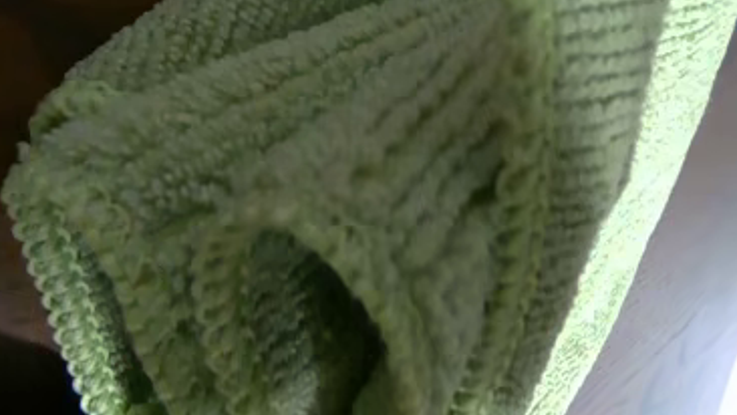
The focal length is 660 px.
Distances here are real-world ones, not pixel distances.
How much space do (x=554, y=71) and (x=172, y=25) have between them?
5.0cm

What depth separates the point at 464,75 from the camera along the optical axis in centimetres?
6.1

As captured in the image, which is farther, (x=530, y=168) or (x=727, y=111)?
(x=727, y=111)

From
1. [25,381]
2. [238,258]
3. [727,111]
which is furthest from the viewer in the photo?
[727,111]

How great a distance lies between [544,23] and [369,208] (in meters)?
0.020

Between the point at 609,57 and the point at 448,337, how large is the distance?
0.027 m

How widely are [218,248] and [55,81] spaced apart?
4.0cm

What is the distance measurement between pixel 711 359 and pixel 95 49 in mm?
665

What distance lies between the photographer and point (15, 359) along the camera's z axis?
8.6cm

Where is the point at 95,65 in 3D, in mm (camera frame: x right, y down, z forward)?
(-32, -17, 79)

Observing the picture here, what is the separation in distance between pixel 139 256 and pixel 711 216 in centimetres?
43.3

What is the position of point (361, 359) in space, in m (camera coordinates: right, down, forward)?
(-0.001, 0.015, 0.066)

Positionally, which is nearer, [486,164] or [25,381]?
[486,164]

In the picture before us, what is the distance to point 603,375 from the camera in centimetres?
31.2

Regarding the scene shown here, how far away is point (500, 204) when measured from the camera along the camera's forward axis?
0.191ft

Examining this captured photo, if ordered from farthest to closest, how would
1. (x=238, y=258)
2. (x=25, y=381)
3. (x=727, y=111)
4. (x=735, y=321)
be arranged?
(x=735, y=321) → (x=727, y=111) → (x=25, y=381) → (x=238, y=258)

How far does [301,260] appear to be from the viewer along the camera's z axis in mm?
57

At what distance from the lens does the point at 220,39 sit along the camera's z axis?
8.1 centimetres

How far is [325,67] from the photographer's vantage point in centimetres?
6.3

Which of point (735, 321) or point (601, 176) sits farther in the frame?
point (735, 321)

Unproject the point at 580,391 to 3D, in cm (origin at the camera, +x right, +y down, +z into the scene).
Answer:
(9.7, 8.4, 29.1)

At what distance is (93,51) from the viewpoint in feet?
0.265

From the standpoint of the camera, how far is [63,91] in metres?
0.076
